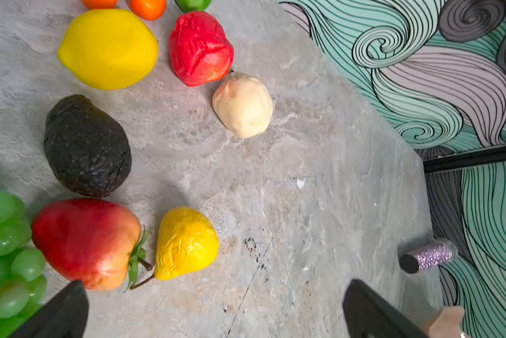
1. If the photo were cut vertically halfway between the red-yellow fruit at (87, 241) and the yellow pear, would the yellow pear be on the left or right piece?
right
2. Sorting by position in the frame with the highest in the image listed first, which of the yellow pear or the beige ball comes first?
the beige ball
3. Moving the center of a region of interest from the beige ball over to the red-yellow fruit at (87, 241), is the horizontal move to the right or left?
left
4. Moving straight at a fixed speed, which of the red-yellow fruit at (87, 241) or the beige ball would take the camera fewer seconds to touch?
the red-yellow fruit
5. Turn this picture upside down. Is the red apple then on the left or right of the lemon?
left
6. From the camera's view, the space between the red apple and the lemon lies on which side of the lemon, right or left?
right
